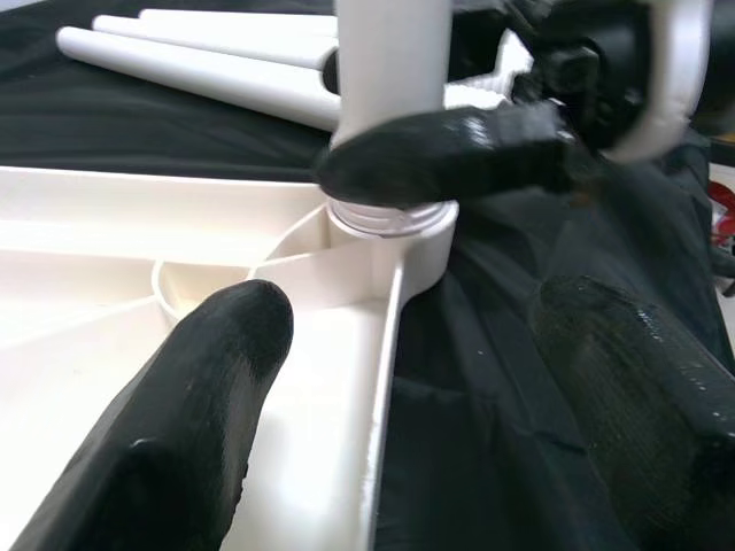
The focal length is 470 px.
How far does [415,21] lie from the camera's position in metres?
0.131

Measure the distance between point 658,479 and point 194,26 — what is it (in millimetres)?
461

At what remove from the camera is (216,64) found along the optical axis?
325mm

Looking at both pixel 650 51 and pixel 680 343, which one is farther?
pixel 650 51

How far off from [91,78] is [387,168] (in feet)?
1.136

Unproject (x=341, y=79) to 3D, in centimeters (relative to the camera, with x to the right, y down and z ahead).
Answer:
(-1.1, -6.3, 15.2)

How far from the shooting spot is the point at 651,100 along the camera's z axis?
0.132 meters

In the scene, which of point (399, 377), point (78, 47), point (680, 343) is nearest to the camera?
point (680, 343)

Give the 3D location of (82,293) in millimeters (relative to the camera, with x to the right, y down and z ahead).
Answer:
(-121, 8, 192)

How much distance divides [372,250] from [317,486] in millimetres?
82

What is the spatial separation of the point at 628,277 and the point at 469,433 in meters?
0.106

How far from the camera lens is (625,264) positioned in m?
0.204

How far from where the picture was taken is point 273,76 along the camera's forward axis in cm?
30.3

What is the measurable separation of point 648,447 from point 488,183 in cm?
9.0

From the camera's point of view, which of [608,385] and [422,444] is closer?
[608,385]

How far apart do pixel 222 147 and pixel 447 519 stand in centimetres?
24.4

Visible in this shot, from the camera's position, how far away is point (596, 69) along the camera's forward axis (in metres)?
0.134

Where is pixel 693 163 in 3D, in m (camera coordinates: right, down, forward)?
(0.185, -0.065, 0.273)

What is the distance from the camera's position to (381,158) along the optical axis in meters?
0.138

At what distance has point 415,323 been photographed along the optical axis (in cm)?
17.9

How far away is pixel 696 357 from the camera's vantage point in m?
0.065

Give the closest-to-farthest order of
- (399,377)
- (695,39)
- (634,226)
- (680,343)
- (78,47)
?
(680,343), (695,39), (399,377), (634,226), (78,47)

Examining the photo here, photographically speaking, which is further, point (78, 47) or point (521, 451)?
point (78, 47)
